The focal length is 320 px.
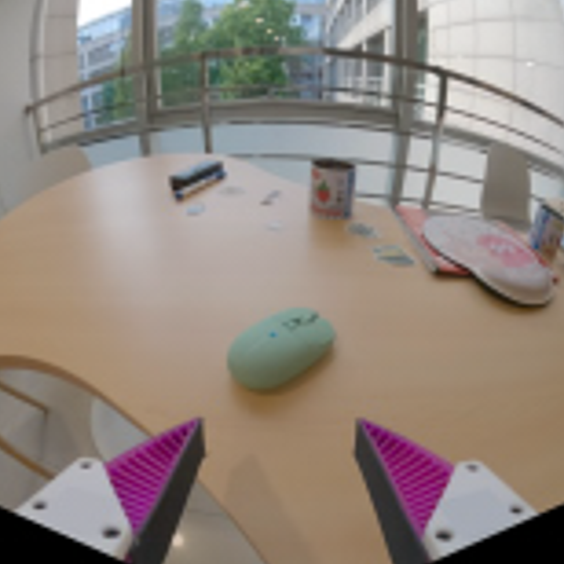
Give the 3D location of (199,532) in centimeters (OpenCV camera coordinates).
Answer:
(-26.4, 79.0, 75.7)

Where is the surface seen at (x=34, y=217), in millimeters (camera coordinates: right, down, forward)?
(-596, -170, 590)

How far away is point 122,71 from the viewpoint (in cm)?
143.7

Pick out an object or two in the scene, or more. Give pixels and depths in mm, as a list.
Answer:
- pale green mouse [283, 346]: 252 mm
- light wooden table [126, 283]: 367 mm
- small box [331, 184]: 466 mm

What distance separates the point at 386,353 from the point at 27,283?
0.498 metres

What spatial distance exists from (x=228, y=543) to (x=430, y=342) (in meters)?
0.923

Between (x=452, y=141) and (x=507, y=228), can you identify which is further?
(x=452, y=141)

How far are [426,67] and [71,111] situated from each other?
2.237 metres

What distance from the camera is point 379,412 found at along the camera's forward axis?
232 millimetres

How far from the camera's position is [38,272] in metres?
0.395

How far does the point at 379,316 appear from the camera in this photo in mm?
322

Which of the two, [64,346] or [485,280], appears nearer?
[64,346]

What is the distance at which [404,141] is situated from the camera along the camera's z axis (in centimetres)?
162.0

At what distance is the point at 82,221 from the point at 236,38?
1.470m

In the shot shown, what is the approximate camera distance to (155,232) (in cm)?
47.2

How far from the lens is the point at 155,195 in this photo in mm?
603

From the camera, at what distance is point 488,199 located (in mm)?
1271

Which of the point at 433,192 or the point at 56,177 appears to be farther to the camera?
the point at 433,192
